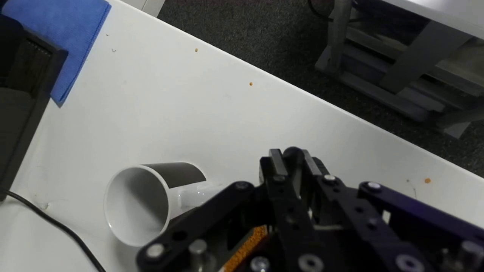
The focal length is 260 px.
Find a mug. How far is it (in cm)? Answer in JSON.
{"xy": [153, 191], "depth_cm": 35.5}
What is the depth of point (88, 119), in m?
0.43
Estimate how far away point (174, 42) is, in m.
0.39
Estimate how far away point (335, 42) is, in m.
0.77
